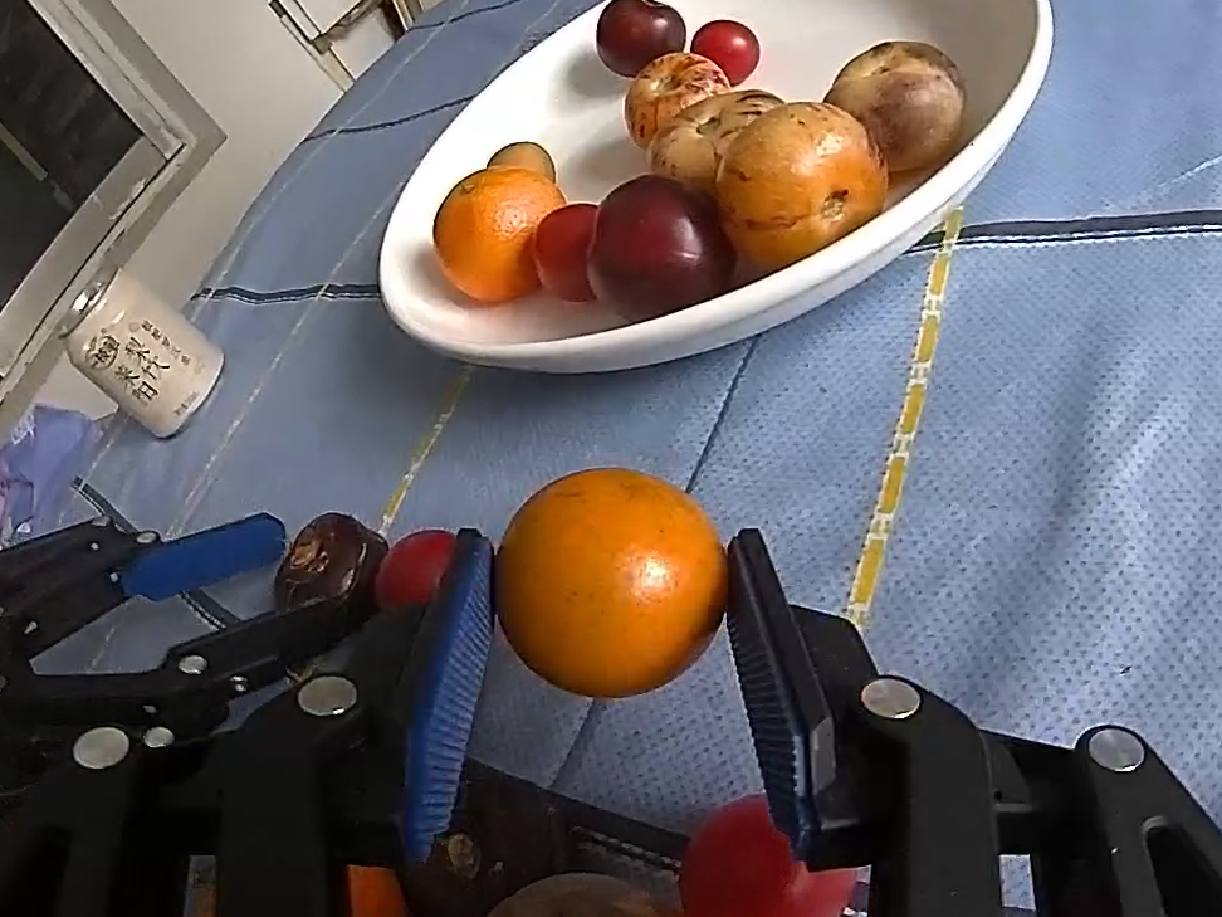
- Trimming the image upward from its lower edge, which of the white jar or the round red fruit at <749, 897> is the first to be trimmed off? Answer in JSON.
- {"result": "the round red fruit"}
- Which side edge of the image is the round red fruit at <749, 897> not nearer to than the white jar, left or right? Answer in JSON.
- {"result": "left"}
- Sweeping your eyes right to left across the picture, which one do you see second, the white jar or the orange fruit at <610, 567>? Answer in JSON.
- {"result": "the white jar"}
- Does the white jar fall short of being as close to the camera as the orange fruit at <610, 567>? Answer in JSON.
- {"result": "yes"}
- Scanning the photo from top to bottom, which of the orange fruit at <610, 567> or the white jar would you reach last? Answer in JSON.
- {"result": "the orange fruit"}
